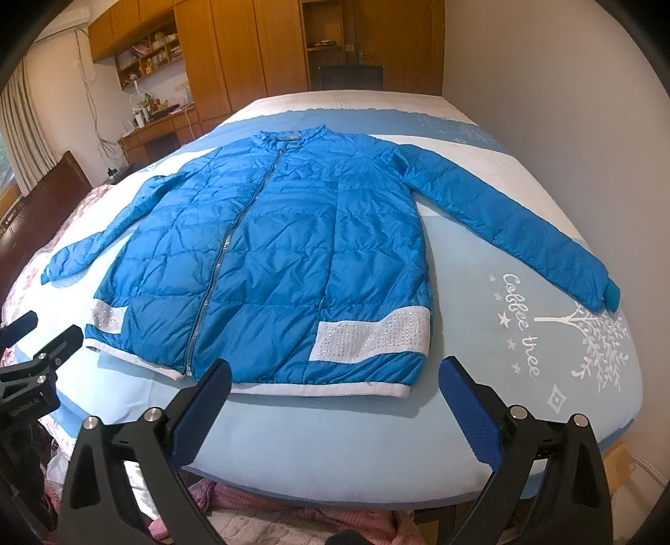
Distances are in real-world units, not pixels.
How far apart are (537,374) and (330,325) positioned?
218 millimetres

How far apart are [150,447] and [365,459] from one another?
170 millimetres

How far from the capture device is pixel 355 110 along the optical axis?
74.4 cm

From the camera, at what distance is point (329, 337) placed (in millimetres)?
216

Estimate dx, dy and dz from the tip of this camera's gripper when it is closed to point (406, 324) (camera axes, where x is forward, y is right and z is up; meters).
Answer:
(0.079, 0.058, 0.005)

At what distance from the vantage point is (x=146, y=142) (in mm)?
1921

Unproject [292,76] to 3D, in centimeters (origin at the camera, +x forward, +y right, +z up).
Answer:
(162.7, -37.5, 178.8)

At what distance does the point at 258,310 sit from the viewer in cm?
23.9

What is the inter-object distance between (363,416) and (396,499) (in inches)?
3.09

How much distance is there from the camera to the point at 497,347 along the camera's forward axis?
21.5 cm

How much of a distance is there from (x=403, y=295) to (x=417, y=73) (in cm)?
298.6

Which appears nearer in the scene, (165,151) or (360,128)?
(360,128)

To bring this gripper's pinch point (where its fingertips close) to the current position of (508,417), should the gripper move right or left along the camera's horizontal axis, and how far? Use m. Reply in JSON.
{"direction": "right", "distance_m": 0.053}

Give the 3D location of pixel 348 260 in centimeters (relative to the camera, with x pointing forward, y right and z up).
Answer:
(26.4, 1.3, 2.7)

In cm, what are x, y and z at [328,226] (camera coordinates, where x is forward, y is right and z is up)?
(30.2, -0.9, 7.2)

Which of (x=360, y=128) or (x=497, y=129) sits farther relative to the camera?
(x=497, y=129)

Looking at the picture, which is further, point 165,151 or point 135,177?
point 165,151

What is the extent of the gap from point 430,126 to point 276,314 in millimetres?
720

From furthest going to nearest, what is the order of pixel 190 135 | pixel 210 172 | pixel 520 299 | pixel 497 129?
pixel 190 135 > pixel 497 129 > pixel 210 172 > pixel 520 299

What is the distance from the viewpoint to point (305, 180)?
0.39m

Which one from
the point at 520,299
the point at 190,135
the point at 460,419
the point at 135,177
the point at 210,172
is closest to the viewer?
the point at 460,419

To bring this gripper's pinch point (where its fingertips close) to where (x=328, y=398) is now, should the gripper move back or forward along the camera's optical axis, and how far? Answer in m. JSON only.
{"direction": "forward", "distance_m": 0.073}

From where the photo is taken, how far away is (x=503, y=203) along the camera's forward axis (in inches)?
13.23

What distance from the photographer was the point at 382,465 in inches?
6.49

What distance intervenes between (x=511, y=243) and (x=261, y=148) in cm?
52.3

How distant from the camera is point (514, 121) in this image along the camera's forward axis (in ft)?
3.23

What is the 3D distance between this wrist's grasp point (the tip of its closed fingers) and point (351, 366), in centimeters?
7.6
